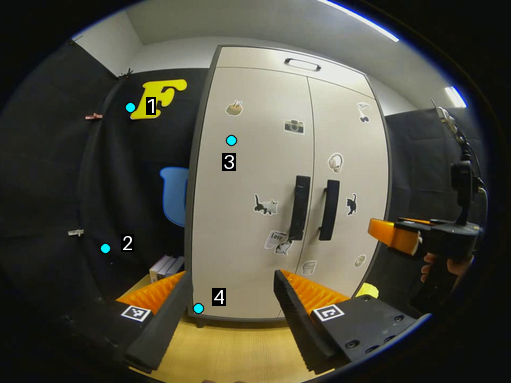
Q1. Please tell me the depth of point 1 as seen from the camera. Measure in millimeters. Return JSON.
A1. {"answer_mm": 618}

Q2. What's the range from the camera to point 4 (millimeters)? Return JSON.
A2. {"answer_mm": 360}

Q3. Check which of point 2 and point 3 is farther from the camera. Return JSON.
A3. {"answer": "point 2"}

